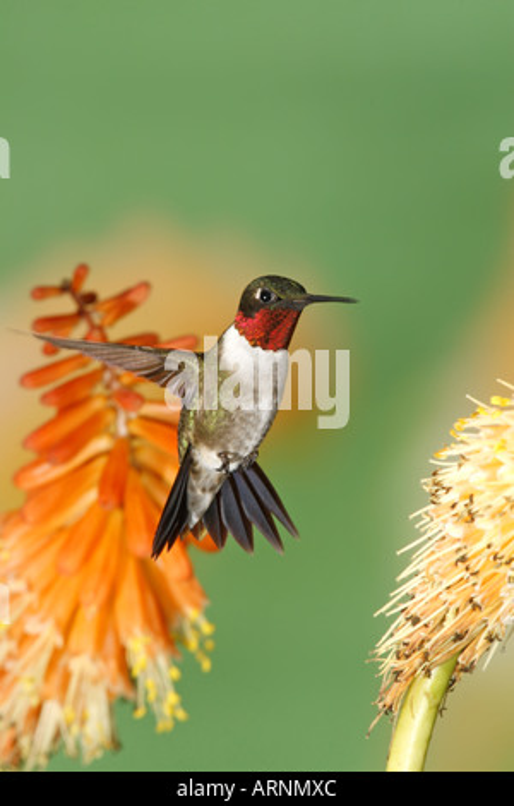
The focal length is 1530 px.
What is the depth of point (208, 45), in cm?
53.3
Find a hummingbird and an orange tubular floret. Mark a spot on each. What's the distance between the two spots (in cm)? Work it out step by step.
Hummingbird: at (223, 414), depth ≈ 37.4 cm
Orange tubular floret: at (103, 565), depth ≈ 42.7 cm
Gap in the image plane ≈ 5.5 cm
Depth gap = 42.7 − 37.4 = 5.3 cm
Total distance = √(gap in the image plane² + depth gap²) = √(5.5² + 5.3²) = 7.6 cm
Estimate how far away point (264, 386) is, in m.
0.367
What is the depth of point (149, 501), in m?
0.435
